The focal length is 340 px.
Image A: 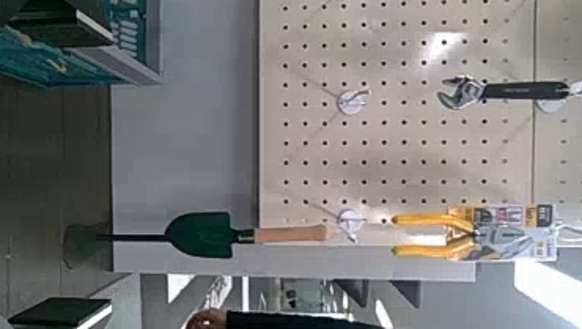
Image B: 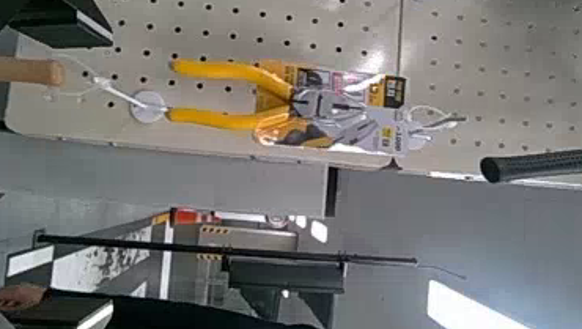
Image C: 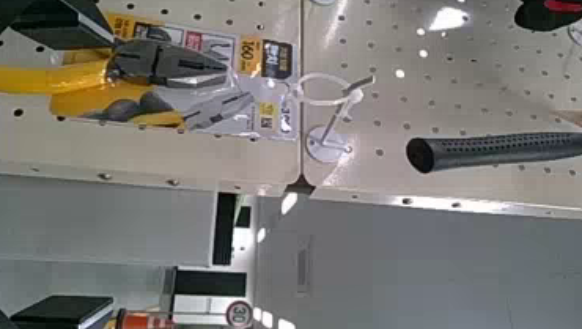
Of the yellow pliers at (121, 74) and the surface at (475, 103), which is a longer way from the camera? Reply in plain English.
Of the yellow pliers at (121, 74) and the surface at (475, 103), the more distant from the viewpoint is the surface at (475, 103).

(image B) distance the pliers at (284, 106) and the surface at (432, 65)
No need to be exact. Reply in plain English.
A string stretched from the pliers at (284, 106) to the surface at (432, 65) would measure 212 millimeters.

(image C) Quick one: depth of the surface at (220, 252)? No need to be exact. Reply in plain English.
Looking through the camera, the surface at (220, 252) is about 286 millimeters away.

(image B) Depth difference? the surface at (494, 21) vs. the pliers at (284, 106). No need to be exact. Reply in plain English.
The offset in depth of the surface at (494, 21) relative to the pliers at (284, 106) is 131 millimeters.

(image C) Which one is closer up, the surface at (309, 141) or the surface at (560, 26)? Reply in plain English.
Between the surface at (560, 26) and the surface at (309, 141), the nearer to the camera turns out to be the surface at (309, 141).

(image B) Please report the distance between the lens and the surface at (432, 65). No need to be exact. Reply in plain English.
The depth of the surface at (432, 65) is 392 millimeters.

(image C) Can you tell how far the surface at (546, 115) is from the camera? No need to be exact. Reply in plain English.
The distance from the camera to the surface at (546, 115) comes out to 360 millimeters.

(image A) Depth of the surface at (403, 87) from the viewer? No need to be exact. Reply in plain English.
Seen from the camera, the surface at (403, 87) lies at a depth of 506 millimeters.

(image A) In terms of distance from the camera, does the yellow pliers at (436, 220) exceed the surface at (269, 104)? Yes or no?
no

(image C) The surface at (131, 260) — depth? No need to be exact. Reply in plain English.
The surface at (131, 260) is at a depth of 252 millimeters.

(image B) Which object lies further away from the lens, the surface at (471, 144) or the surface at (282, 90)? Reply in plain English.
Of the surface at (471, 144) and the surface at (282, 90), the camera is farther from the surface at (471, 144).

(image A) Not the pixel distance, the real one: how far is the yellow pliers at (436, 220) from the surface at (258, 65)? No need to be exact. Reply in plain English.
Measured in 3D, the distance from the yellow pliers at (436, 220) to the surface at (258, 65) is 348 millimeters.

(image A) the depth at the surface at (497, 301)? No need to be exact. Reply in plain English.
The surface at (497, 301) lies at roughly 2599 millimeters from the camera.

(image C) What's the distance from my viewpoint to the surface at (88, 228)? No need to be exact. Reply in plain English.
The surface at (88, 228) appears at a camera distance of 252 millimeters.

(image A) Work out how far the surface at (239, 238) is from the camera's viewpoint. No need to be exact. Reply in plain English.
The distance from the camera to the surface at (239, 238) is 413 millimeters.

